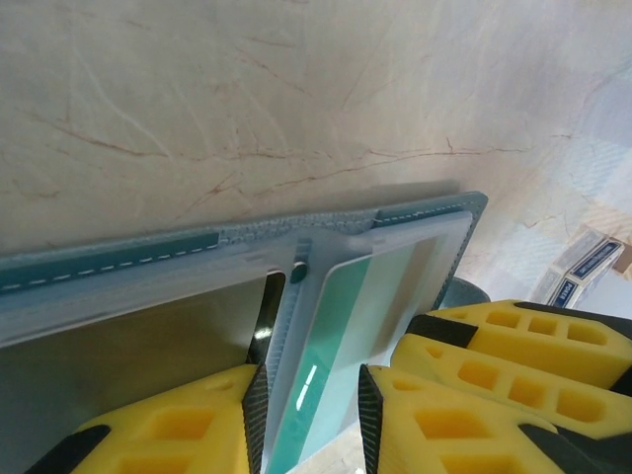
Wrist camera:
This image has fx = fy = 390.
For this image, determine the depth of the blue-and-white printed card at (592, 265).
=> 36.9 centimeters or so.
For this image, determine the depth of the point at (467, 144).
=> 11.9 centimeters or so.
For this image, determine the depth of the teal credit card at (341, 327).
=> 10.2 centimeters or so.
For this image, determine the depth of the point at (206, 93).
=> 6.0 centimeters or so.
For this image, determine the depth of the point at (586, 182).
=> 23.6 centimeters or so.
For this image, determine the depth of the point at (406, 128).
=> 9.6 centimeters or so.
